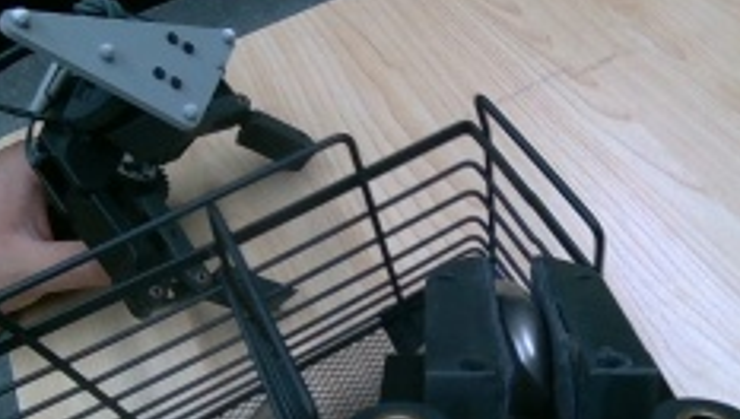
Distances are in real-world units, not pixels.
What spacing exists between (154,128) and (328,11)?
8.54 inches

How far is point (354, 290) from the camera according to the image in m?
0.355

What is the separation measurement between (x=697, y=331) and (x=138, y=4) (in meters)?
1.414

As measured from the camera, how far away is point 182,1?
149.0cm

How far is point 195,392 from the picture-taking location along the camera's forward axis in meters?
0.329

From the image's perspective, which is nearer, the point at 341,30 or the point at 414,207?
the point at 414,207

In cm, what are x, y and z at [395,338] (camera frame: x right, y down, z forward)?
(1.1, 5.5, 29.5)

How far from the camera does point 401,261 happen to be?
361 mm

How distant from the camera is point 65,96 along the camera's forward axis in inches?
11.75

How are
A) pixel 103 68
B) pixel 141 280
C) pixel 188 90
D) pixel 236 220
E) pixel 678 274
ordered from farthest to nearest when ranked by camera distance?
pixel 236 220
pixel 678 274
pixel 188 90
pixel 103 68
pixel 141 280

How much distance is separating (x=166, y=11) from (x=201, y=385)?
4.230ft

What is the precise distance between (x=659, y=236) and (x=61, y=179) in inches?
10.98

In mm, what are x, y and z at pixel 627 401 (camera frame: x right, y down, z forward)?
(28, 21, 71)

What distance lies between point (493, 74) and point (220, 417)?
0.254 metres

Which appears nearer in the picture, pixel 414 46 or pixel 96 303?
pixel 96 303

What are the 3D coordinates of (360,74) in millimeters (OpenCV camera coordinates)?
(-4, -84, 447)

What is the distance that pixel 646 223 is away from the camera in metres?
0.341

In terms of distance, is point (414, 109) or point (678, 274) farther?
point (414, 109)

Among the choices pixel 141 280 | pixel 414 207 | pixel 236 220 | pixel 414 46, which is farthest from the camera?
pixel 414 46

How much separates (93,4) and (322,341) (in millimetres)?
176

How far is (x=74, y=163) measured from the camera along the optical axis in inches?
11.97

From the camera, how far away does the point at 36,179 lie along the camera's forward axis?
342 mm

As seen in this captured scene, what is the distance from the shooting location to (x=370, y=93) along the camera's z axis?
0.436 meters
